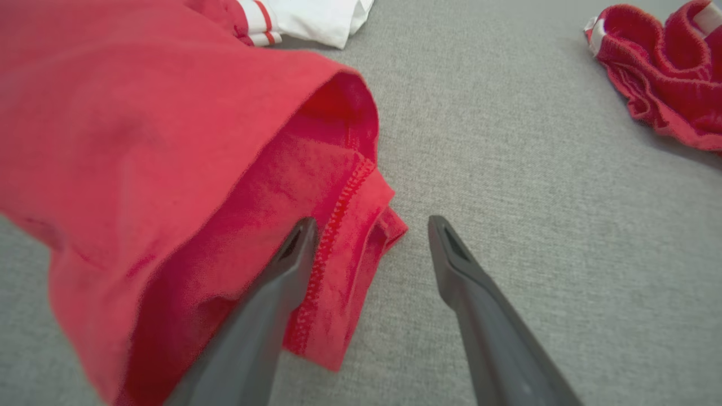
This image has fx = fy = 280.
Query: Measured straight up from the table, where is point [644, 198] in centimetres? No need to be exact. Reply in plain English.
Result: Measured up from the table, point [644, 198] is at 0 centimetres.
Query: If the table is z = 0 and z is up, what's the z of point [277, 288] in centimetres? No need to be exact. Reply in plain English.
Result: Point [277, 288] is 3 centimetres above the table.
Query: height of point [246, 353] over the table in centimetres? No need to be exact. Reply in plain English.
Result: Relative to the table, the height of point [246, 353] is 4 centimetres.
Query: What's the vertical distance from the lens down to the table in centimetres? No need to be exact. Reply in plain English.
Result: The camera is 11 centimetres above the table.
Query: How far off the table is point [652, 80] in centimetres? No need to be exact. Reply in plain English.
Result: Measured up from the table, point [652, 80] is at 2 centimetres.
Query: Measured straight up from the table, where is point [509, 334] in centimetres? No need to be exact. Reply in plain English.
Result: Relative to the table, the height of point [509, 334] is 4 centimetres.
